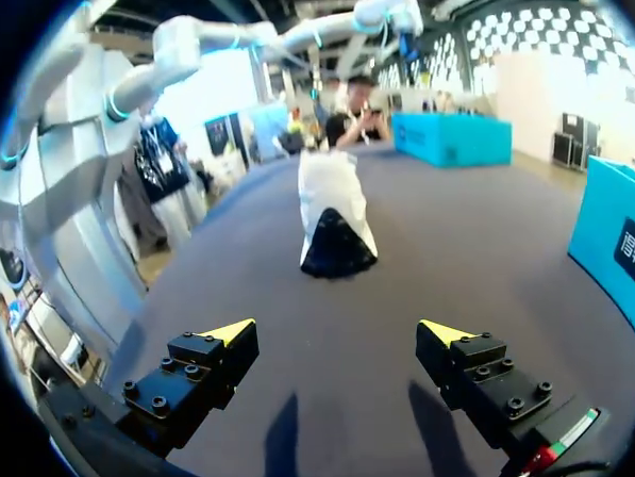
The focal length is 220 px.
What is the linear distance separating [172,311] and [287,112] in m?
3.302

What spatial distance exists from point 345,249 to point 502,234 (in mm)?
231

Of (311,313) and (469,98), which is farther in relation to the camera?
(469,98)

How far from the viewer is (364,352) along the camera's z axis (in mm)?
160

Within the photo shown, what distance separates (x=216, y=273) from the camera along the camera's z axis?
0.308 metres

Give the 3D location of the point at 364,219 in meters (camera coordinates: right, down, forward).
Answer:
(0.051, -0.021, 0.241)

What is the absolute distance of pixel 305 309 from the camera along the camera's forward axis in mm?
217

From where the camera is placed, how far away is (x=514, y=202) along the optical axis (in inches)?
11.70

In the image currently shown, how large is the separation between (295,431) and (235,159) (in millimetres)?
4706

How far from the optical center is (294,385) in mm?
146

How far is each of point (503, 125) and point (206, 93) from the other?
6.973 feet

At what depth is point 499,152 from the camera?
0.474m

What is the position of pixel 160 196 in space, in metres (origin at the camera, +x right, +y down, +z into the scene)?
(-1.135, -0.301, 1.297)

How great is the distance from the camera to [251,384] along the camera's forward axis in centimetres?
15.1

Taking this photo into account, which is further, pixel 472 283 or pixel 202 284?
pixel 202 284

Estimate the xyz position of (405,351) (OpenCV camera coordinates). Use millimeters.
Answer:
(68, 90, 151)

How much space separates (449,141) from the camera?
470 millimetres

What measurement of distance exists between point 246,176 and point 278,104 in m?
2.591

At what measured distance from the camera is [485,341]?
0.064m

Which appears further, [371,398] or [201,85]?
[201,85]

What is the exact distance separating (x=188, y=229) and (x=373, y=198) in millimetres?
1554

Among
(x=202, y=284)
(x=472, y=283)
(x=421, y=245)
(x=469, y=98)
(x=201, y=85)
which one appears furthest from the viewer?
(x=469, y=98)

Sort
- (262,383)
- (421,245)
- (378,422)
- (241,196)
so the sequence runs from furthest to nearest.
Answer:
(241,196) → (421,245) → (262,383) → (378,422)
